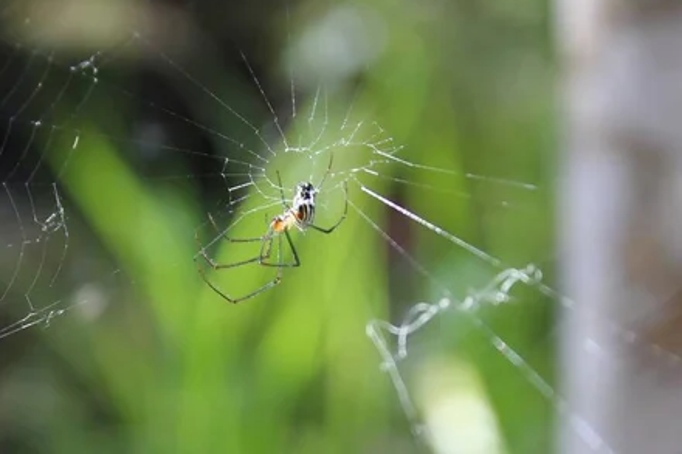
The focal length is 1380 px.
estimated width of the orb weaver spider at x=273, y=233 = 1.1 cm
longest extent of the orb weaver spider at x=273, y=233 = 1.9 cm
